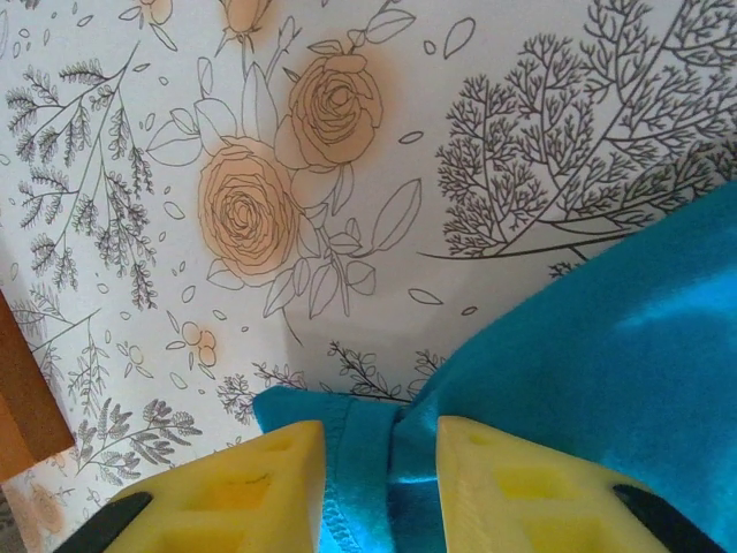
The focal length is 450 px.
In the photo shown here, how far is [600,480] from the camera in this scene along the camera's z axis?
2.54 inches

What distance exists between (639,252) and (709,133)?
0.023 m

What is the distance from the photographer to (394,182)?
0.106 meters

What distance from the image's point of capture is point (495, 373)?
0.295ft

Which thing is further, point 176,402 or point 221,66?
point 176,402

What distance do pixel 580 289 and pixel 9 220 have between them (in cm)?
23.4

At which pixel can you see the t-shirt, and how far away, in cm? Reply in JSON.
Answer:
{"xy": [622, 347], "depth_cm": 8.1}

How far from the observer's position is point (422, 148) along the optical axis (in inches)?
3.99

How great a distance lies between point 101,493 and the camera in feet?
0.701

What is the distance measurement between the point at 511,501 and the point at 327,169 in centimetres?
8.5

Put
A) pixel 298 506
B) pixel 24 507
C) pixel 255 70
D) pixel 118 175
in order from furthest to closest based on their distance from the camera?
pixel 24 507 > pixel 118 175 > pixel 255 70 > pixel 298 506

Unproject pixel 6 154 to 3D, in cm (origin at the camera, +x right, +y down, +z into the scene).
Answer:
(-15.5, -5.2, 18.8)

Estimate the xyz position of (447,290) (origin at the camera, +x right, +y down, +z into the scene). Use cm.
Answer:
(1.8, 0.3, 10.6)

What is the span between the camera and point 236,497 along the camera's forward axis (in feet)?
0.243

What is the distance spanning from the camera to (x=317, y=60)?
10.9 centimetres

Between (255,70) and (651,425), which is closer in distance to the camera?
(651,425)

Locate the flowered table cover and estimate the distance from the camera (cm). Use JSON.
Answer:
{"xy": [347, 115], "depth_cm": 10.8}

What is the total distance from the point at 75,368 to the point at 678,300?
226 millimetres

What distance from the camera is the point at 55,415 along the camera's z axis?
0.213 meters
